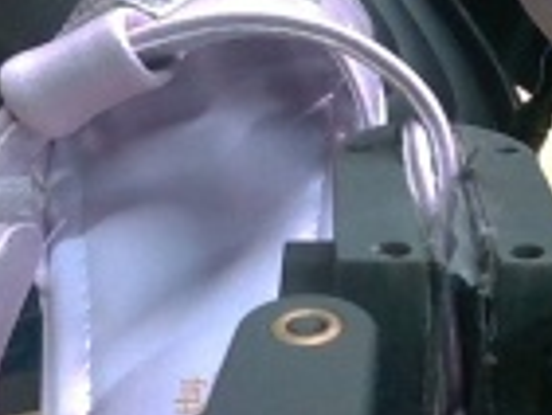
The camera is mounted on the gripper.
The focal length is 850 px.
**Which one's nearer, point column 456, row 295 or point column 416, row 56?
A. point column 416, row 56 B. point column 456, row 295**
B

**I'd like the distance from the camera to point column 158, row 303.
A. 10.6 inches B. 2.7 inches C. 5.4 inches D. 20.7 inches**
C

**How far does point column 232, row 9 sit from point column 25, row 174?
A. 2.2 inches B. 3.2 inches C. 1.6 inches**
C

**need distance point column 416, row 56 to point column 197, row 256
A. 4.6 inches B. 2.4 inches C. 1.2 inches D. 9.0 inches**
D

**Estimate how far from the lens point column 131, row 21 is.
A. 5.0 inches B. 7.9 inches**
A

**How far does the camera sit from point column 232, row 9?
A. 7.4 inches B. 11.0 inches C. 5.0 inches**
C

